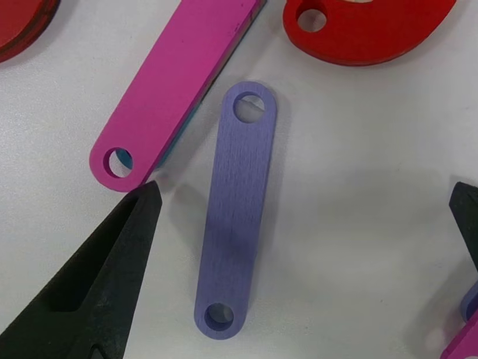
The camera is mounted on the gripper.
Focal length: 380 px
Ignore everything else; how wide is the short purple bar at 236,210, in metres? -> 0.019 meters
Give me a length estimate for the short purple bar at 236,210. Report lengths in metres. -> 0.088 meters
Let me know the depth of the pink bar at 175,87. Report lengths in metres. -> 0.118 meters
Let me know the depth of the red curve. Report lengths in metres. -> 0.119 meters
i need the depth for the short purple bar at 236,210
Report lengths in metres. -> 0.126 meters
